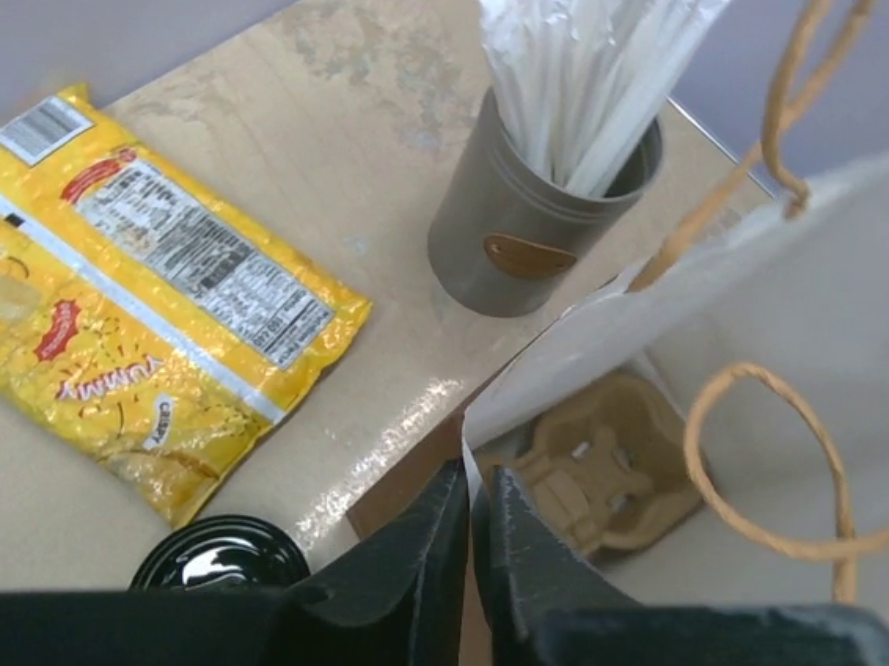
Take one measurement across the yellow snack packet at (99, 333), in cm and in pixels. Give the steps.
True size ≈ 16.2 cm
Edges: (33, 420), (210, 191)
Apparent size = √((210 − 33)² + (420 − 191)²) = 289 px
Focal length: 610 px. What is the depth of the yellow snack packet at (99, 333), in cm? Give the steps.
Distance = focal length × true size ÷ apparent size = 610 × 16.2 ÷ 289 = 34.2 cm
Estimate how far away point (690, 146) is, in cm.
58.0
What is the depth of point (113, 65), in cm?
39.1
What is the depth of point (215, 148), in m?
0.42
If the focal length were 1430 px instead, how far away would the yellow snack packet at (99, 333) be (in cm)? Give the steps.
Distance = focal length × true size ÷ apparent size = 1430 × 16.2 ÷ 289 = 80.2 cm
